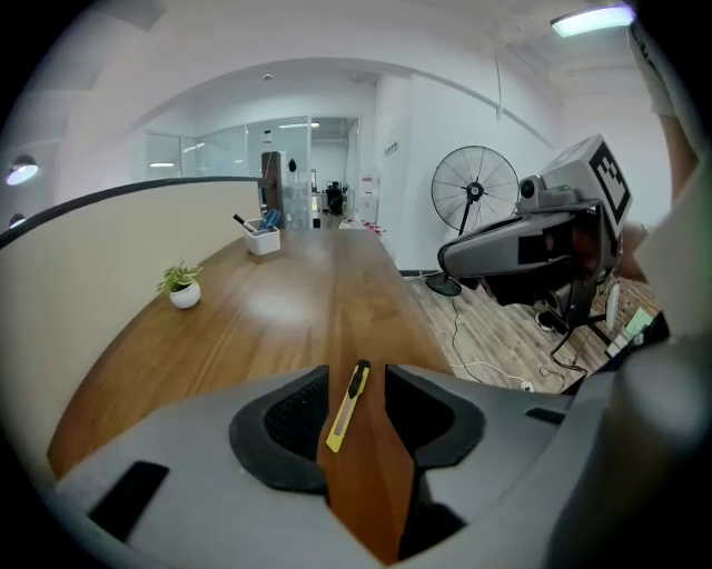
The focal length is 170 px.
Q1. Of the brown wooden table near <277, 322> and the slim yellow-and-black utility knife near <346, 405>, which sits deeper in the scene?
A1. The brown wooden table.

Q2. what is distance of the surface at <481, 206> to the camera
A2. About 124.7 cm.

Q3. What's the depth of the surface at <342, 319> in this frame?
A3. About 25.5 cm.

